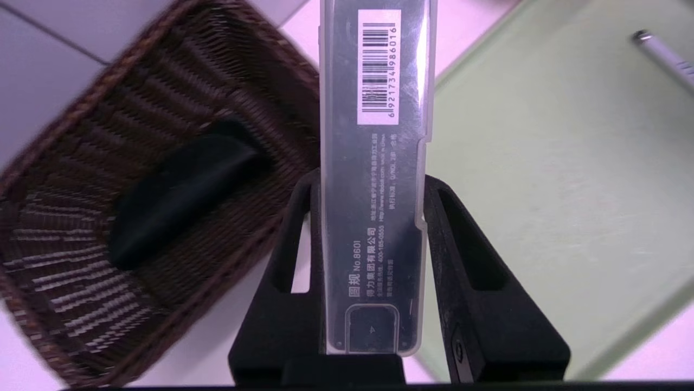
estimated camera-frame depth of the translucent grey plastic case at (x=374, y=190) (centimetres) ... 9
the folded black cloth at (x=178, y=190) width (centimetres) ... 6
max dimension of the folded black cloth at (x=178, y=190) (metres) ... 0.17
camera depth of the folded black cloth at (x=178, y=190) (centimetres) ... 32
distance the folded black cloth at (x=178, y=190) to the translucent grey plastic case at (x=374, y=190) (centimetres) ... 27
